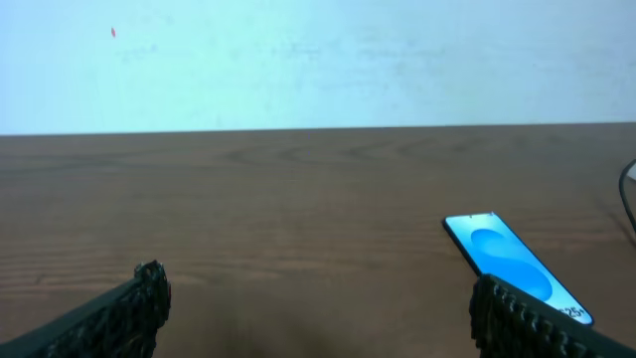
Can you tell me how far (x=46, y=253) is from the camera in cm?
33.4

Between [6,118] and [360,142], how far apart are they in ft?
1.959

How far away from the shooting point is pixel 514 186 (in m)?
0.484

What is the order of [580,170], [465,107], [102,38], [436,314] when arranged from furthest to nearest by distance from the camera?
[465,107], [580,170], [102,38], [436,314]

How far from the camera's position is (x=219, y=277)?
1.045 feet

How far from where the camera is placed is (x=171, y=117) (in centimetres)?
57.1

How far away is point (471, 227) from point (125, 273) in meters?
0.383

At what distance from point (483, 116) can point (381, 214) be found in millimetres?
399

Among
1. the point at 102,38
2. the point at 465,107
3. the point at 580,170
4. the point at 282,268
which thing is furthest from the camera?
the point at 465,107

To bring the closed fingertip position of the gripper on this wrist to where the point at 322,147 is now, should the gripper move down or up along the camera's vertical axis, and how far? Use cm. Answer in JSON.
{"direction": "up", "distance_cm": 8.8}

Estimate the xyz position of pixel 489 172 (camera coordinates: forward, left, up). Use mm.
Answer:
(515, -271, 11)

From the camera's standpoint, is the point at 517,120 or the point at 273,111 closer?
the point at 273,111

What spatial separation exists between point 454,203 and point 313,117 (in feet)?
0.979

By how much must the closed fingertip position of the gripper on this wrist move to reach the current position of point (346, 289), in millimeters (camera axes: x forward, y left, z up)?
(219, -26, -74)

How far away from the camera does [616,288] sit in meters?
0.330

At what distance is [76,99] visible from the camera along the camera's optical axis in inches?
20.96

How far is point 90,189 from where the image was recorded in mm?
430

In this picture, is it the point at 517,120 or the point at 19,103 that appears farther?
the point at 517,120

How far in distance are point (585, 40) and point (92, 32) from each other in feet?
2.821

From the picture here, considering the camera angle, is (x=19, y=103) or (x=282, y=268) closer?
(x=282, y=268)

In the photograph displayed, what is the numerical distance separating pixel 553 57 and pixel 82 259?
0.813 meters

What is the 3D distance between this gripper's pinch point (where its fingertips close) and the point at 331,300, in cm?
22.3

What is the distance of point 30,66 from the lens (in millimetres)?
497

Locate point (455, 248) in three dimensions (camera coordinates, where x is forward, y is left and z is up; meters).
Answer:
(0.369, -0.155, -0.079)

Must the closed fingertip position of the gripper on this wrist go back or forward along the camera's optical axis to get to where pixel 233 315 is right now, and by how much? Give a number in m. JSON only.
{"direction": "forward", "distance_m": 0.190}

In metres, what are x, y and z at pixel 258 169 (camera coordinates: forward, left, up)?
(0.490, 0.093, 0.015)

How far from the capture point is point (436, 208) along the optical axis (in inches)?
16.90
